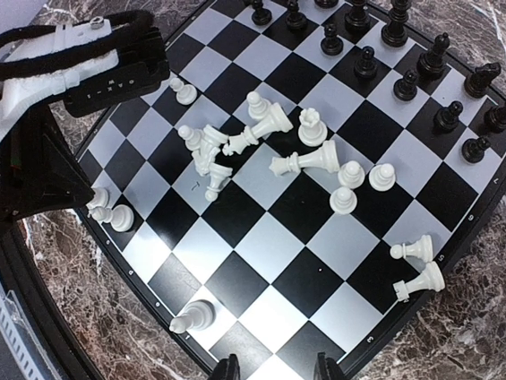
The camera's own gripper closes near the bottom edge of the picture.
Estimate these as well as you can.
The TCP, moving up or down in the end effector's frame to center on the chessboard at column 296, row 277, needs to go 0.9 inches down.
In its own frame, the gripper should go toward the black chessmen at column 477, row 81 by 5.1 inches to the right and 3.9 inches up.
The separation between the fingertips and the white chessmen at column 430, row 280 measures 4.1 inches.
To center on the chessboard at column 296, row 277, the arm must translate right.
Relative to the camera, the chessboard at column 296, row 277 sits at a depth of 7.1 inches.
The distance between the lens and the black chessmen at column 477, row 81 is 6.1 inches.
